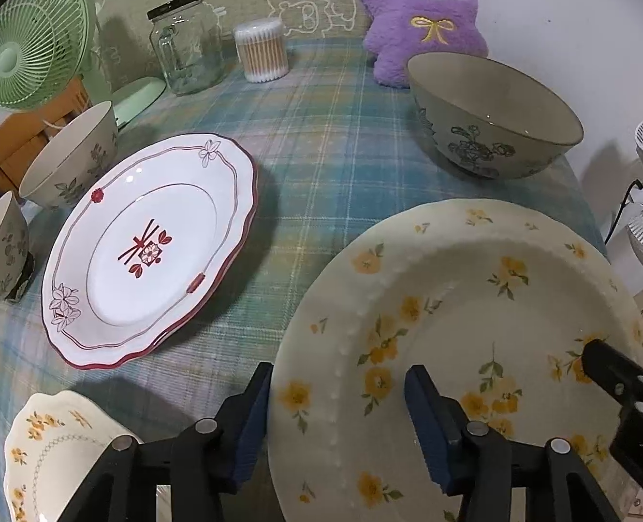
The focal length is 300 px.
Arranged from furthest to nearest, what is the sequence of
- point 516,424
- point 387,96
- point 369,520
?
1. point 387,96
2. point 516,424
3. point 369,520

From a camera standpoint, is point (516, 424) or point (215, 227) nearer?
point (516, 424)

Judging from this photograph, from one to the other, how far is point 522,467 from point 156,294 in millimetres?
191

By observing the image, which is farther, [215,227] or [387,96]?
[387,96]

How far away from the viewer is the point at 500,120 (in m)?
0.180

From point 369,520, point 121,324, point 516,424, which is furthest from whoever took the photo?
point 121,324

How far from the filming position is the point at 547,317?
0.122 meters

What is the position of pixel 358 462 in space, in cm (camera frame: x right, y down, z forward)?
(1.3, 7.3, 9.0)

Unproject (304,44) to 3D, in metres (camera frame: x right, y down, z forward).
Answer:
(-0.029, -0.314, 0.345)

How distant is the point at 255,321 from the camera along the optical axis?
150mm

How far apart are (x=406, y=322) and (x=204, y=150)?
17.4 cm

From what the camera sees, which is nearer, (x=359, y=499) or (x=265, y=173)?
(x=359, y=499)

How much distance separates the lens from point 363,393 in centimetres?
10.7

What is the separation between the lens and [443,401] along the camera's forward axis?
8.2 cm

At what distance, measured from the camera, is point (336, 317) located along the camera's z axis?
11.3 centimetres

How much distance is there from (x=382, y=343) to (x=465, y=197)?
4.89 inches

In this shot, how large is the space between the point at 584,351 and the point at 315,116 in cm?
26.7

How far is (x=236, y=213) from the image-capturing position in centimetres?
14.9

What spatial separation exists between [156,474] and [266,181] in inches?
7.36

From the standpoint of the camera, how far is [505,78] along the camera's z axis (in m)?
0.168

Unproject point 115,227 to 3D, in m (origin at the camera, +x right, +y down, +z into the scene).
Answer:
(-0.162, -0.031, 0.193)

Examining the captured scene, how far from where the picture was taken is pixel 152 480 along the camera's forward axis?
58 mm

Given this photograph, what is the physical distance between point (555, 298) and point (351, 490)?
13.7 centimetres
